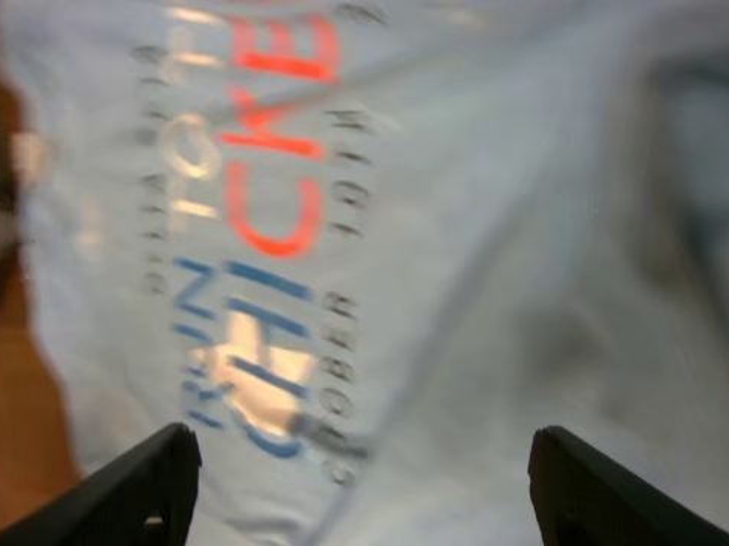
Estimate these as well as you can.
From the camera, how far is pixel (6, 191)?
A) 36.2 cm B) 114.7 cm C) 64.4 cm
A
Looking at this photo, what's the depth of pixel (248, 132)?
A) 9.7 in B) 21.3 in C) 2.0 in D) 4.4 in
A
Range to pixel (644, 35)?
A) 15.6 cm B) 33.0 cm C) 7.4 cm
A
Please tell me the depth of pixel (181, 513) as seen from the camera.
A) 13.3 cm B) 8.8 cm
B
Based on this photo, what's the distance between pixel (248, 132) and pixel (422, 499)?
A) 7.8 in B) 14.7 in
A
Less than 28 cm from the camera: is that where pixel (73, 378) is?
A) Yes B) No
B
